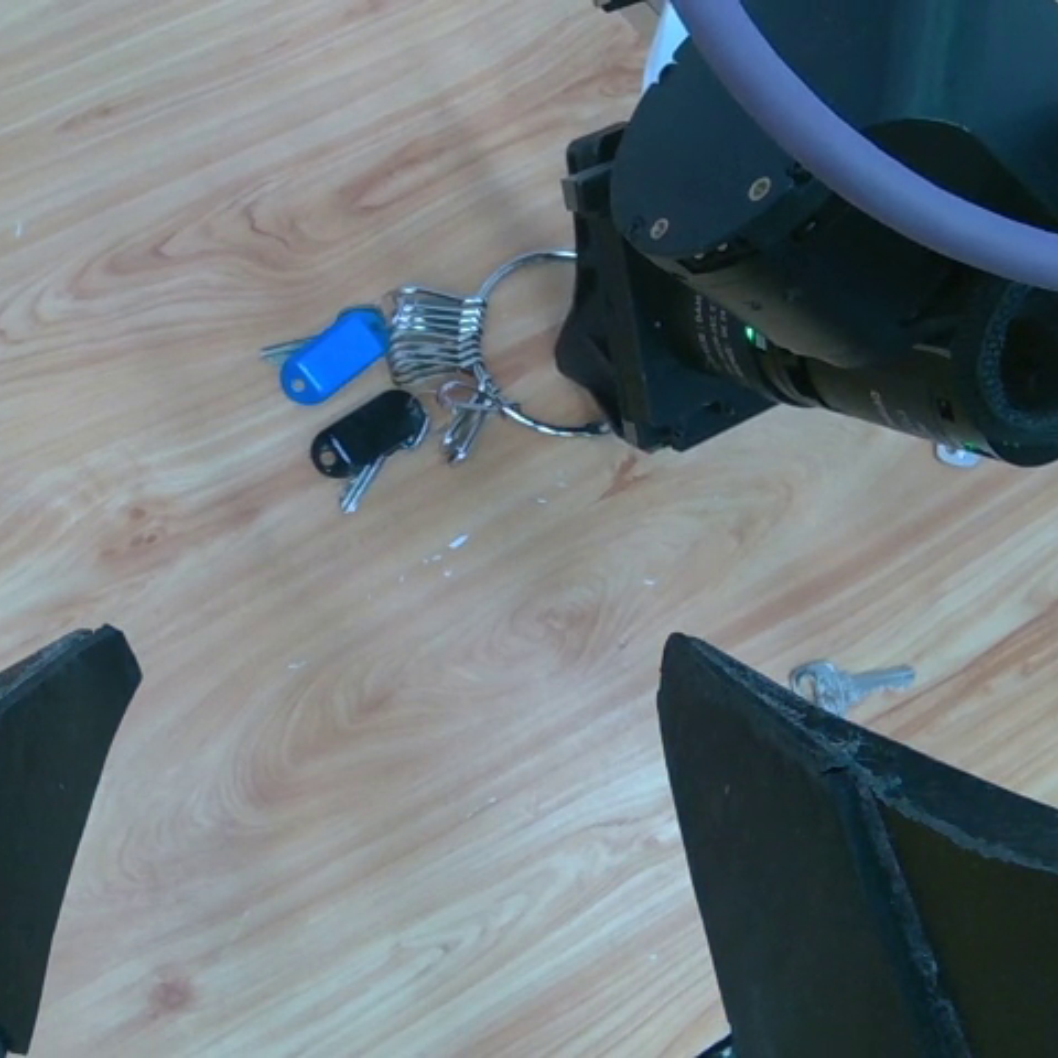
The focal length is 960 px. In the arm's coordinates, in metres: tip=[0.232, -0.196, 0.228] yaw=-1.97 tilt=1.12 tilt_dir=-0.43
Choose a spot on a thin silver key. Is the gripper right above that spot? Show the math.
Thin silver key: at (832, 677)
Where the gripper would land: (347, 713)
Error right in the picture ≈ 0.193 m
Error up in the picture ≈ 0.015 m
Picture right, in the arm's axes = (cos(yaw), sin(yaw)) = (cos(-1.97), sin(-1.97)) = (-0.389, -0.921)
Picture up, in the arm's axes = (-sin(yaw), cos(yaw)) = (0.921, -0.389)
Move = error right * picture right + error up * picture up = 0.193 * (-0.389, -0.921) + 0.015 * (0.921, -0.389) = (-0.061, -0.184) m
Target = tip + move = (0.232, -0.196) + (-0.061, -0.184) = (0.171, -0.380) m
Distance to move = sqrt((-0.061)^2 + (-0.184)^2) = 0.194 m
Lined up (within 0.02 m)? 0.194 >= 0.02, so no
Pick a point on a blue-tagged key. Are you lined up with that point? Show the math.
Blue-tagged key: at (325, 358)
Where the gripper would land: (347, 713)
Error right in the picture ≈ -0.012 m
Error up in the picture ≈ 0.139 m
Picture right, in the arm's axes = (cos(yaw), sin(yaw)) = (cos(-1.97), sin(-1.97)) = (-0.389, -0.921)
Picture up, in the arm's axes = (-sin(yaw), cos(yaw)) = (0.921, -0.389)
Move = error right * picture right + error up * picture up = -0.012 * (-0.389, -0.921) + 0.139 * (0.921, -0.389) = (0.133, -0.043) m
Target = tip + move = (0.232, -0.196) + (0.133, -0.043) = (0.365, -0.239) m
Distance to move = sqrt(0.133^2 + (-0.043)^2) = 0.140 m
Lined up (within 0.02 m)? 0.140 >= 0.02, so no
